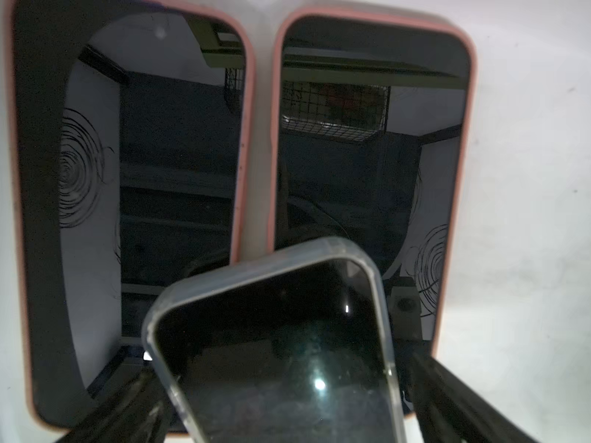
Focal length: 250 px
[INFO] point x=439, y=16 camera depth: 8 centimeters
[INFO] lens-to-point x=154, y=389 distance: 8 centimeters
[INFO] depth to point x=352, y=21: 8 centimeters
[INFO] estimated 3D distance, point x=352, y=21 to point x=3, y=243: 14 centimeters
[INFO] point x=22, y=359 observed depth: 9 centimeters
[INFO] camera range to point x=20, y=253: 8 centimeters
